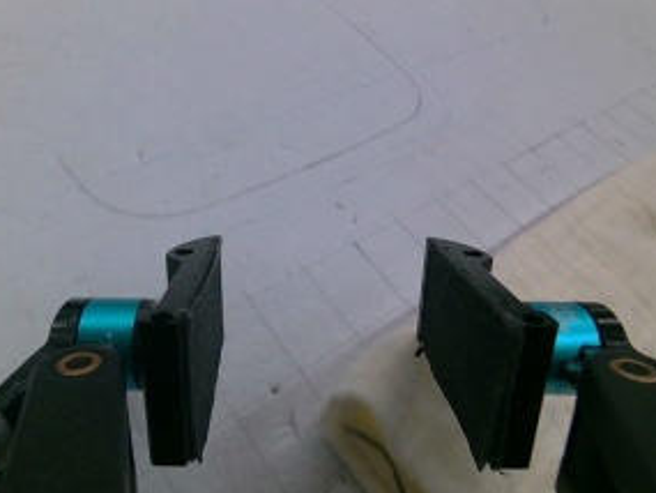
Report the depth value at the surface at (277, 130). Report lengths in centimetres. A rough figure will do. Maybe 18 centimetres.
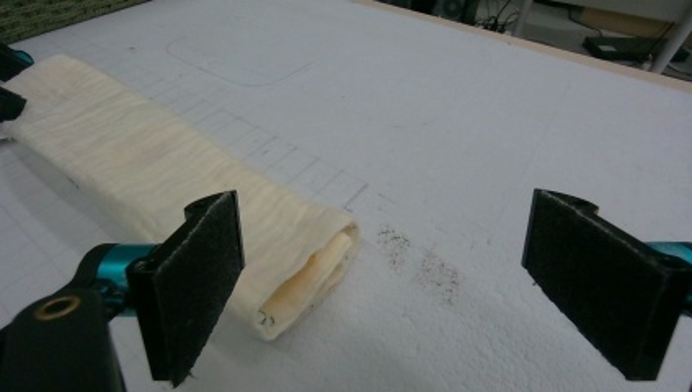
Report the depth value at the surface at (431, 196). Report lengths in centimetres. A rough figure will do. Maybe 21 centimetres.
